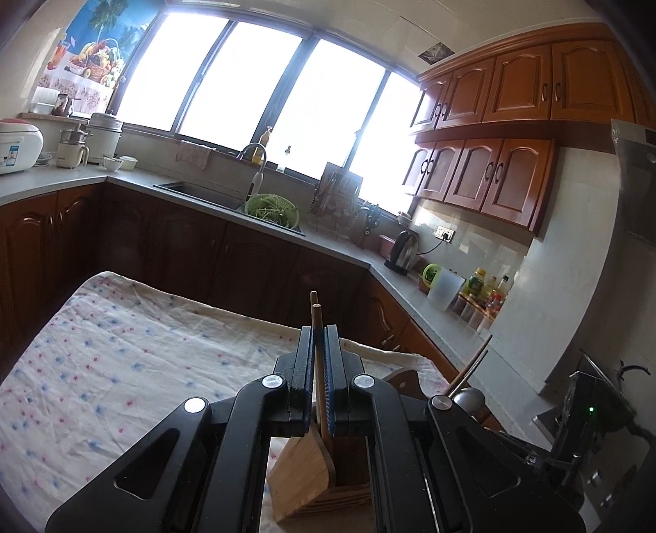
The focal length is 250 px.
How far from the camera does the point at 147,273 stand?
42.21 inches

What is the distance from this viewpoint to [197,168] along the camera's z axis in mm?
1416

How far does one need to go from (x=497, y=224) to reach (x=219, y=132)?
6.158ft

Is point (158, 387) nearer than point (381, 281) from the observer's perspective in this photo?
Yes

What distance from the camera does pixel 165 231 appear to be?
102.4 cm

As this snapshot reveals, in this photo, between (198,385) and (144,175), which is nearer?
(198,385)

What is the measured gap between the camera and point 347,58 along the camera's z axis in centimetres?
146.3

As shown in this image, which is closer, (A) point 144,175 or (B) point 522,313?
(B) point 522,313

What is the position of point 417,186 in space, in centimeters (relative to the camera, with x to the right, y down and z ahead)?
(66.6, -53.6, 149.0)

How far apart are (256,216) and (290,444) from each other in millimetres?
1224

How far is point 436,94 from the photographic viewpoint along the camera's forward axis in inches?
50.42

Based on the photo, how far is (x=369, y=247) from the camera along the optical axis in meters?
1.646

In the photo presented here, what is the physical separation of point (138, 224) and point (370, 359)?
1.145m

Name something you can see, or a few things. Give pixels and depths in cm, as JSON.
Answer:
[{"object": "wooden utensil holder", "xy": [303, 479], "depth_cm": 14.2}]

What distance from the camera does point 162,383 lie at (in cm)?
25.7

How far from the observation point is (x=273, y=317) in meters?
1.272

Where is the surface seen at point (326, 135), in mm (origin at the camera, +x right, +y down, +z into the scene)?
(81, -980, 1669)

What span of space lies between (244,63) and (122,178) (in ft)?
4.159
